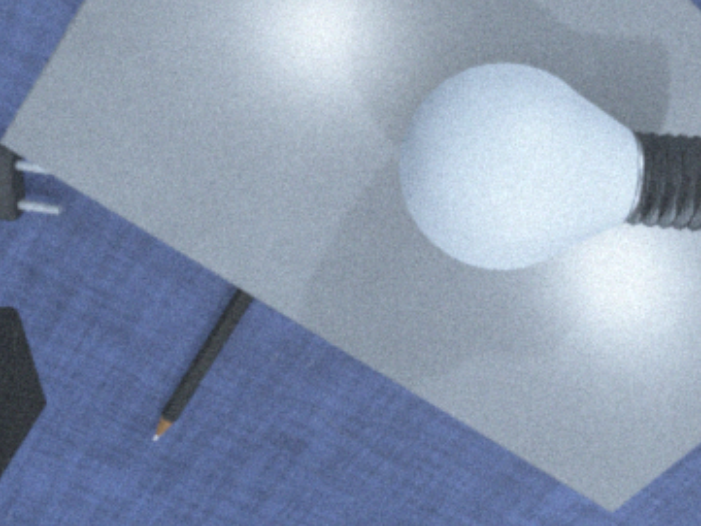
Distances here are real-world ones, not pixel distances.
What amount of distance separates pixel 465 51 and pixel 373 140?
37 millimetres

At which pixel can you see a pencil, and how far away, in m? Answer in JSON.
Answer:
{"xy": [204, 360], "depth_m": 0.377}

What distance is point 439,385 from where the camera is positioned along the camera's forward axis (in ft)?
0.864

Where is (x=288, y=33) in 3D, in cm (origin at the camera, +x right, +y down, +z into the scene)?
(-1.7, -6.3, 20.3)

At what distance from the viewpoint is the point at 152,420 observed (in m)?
0.410

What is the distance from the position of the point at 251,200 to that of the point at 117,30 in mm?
61

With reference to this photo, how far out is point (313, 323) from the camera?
0.252 meters

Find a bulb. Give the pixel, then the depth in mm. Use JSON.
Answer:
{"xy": [546, 169], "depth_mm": 165}

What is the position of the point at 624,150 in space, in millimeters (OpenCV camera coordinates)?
(68, -28, 176)

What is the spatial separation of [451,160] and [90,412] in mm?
304

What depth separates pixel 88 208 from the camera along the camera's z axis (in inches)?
13.63

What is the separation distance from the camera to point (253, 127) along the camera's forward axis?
217mm

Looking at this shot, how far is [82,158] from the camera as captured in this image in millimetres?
225

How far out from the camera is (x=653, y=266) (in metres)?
0.235

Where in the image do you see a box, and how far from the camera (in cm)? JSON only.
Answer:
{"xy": [321, 61], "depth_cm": 20.6}

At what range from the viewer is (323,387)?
39.4 cm
